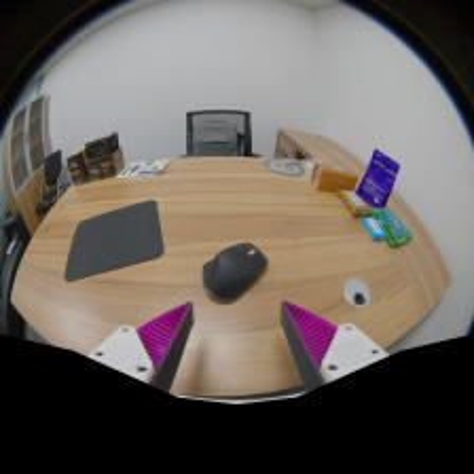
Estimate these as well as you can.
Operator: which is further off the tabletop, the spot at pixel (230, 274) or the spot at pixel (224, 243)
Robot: The spot at pixel (230, 274)
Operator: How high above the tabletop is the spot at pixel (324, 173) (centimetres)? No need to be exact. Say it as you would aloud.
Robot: Six centimetres
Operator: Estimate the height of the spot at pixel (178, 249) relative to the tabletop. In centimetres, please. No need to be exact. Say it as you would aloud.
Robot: Zero centimetres
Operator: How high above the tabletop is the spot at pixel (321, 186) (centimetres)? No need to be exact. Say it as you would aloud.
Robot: Two centimetres
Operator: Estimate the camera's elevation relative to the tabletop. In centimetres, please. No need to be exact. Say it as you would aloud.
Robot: Twenty-six centimetres
